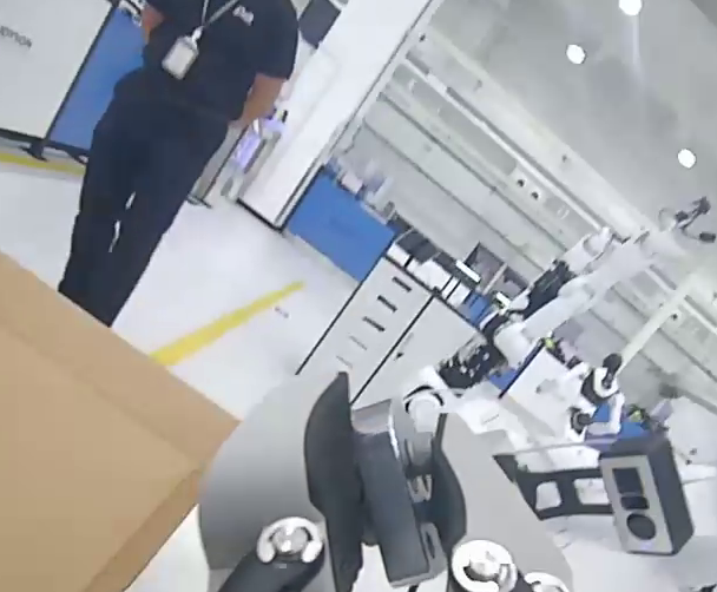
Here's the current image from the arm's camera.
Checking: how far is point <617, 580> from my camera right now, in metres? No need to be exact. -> 3.73 m
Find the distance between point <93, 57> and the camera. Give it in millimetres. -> 4447 mm
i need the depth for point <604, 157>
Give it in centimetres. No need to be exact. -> 593 cm
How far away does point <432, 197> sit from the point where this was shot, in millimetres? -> 6504 mm
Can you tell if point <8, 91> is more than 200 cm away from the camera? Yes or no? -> yes
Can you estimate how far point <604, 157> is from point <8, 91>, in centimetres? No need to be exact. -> 510 cm
